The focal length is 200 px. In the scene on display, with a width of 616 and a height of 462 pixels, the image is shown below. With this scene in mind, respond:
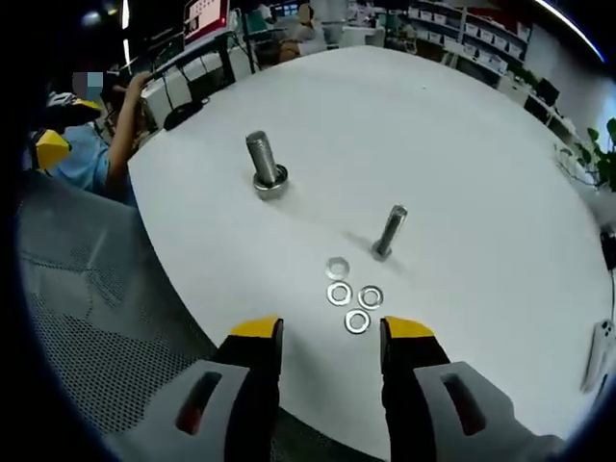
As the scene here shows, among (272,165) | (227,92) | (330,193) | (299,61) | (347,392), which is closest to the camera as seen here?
(347,392)

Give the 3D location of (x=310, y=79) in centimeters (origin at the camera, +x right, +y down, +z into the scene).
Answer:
(-3.2, -36.0, 38.8)

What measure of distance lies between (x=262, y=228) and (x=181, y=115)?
1.383 ft

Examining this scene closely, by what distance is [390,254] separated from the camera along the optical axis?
0.164 meters

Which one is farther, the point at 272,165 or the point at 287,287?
the point at 272,165

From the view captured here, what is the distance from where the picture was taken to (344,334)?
0.134 metres

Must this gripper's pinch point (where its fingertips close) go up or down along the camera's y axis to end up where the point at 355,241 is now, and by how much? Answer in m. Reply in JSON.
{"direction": "up", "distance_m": 0.046}

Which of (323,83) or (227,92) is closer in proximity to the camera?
(323,83)

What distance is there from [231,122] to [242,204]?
0.208 metres

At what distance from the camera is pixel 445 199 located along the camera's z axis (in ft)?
0.626

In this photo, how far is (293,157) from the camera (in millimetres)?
232

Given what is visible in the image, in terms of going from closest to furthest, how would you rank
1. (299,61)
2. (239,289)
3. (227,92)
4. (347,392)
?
(347,392) < (239,289) < (227,92) < (299,61)

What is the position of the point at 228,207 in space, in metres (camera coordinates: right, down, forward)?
(-0.101, -0.024, 0.199)

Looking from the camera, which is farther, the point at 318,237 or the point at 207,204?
the point at 207,204

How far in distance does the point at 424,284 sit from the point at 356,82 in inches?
17.21

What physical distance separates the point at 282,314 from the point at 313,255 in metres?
0.054

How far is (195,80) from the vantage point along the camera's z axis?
1237 millimetres

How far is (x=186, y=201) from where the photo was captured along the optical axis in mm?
210

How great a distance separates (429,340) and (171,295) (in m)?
0.217

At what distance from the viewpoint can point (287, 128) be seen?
0.880 feet

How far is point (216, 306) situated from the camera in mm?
147

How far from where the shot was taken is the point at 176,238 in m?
0.184

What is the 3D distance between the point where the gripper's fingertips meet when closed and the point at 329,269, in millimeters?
42

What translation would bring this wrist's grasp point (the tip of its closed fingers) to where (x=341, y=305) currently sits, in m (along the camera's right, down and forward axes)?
(0.002, 0.002, 0.018)

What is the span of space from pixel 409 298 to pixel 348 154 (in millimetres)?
172

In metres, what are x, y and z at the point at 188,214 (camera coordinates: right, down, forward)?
(-0.158, -0.019, 0.199)

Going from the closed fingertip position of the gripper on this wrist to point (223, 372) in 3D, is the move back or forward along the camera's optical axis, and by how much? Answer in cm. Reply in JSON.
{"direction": "back", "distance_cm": 7.4}
